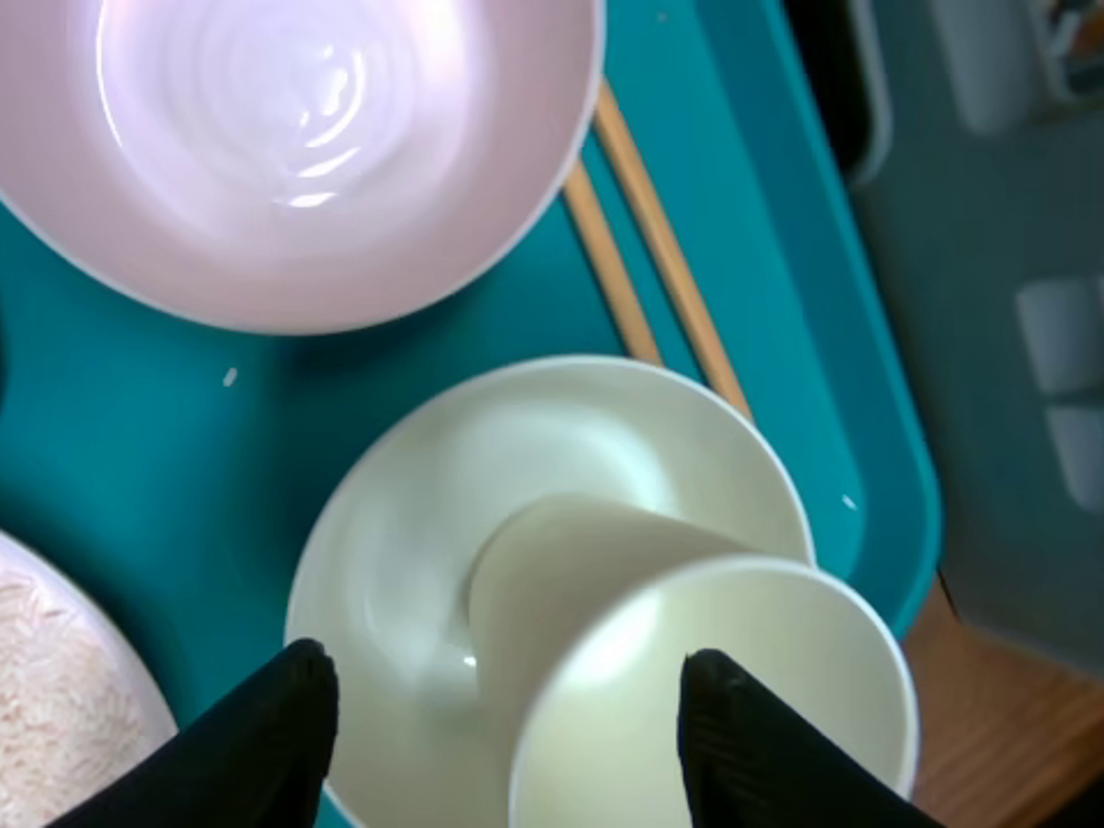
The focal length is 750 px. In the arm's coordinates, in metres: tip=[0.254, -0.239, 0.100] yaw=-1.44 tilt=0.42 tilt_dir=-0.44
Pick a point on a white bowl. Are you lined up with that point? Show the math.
White bowl: at (389, 548)
Spot straight below the gripper: (418, 516)
Error right in the picture ≈ -0.007 m
Error up in the picture ≈ -0.008 m
Picture right, in the arm's axes = (cos(yaw), sin(yaw)) = (cos(-1.44), sin(-1.44)) = (0.130, -0.991)
Picture up, in the arm's axes = (-sin(yaw), cos(yaw)) = (0.991, 0.130)
Move = error right × picture right + error up × picture up = -0.007 × (0.130, -0.991) + (-0.008) × (0.991, 0.130) = (-0.009, 0.006) m
Target = tip + move = (0.254, -0.239) + (-0.009, 0.006) = (0.245, -0.233) m
Length of the move = √((-0.009)² + 0.006²) = 0.011 m
Lined up (within 0.02 m)? 0.011 < 0.02, so yes
